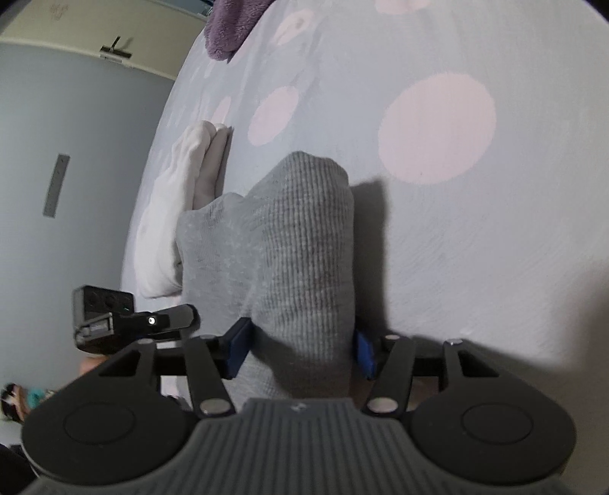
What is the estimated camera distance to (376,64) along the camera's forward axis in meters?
0.171

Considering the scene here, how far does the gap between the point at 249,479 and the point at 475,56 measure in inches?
8.08

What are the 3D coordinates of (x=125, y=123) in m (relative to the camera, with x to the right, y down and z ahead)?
(-1.142, -0.870, 1.439)

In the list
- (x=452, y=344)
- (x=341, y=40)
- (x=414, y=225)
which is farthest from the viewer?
(x=341, y=40)

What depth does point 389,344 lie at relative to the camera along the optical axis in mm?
95

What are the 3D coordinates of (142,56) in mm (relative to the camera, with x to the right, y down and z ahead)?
(-1074, -1350, 1340)

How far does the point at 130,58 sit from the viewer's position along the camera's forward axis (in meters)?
1.297

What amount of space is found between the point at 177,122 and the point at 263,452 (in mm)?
805

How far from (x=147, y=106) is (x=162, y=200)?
1657 mm

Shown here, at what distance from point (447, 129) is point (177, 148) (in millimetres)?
337

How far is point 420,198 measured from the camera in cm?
13.8

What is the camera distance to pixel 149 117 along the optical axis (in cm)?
153.2

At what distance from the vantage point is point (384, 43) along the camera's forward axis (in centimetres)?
16.7

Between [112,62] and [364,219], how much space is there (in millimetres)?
2127

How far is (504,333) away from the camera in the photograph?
3.78 inches

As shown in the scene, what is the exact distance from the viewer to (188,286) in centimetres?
22.4

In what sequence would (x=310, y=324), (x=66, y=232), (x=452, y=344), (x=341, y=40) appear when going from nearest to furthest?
(x=452, y=344), (x=310, y=324), (x=341, y=40), (x=66, y=232)

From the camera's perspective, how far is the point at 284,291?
11.7 cm

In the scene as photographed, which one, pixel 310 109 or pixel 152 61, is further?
pixel 152 61

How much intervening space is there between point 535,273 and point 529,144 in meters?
0.060

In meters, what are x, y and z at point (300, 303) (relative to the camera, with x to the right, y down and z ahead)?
(-0.001, 0.018, 0.115)

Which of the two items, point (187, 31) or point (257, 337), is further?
point (187, 31)

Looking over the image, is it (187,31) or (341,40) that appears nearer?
(341,40)
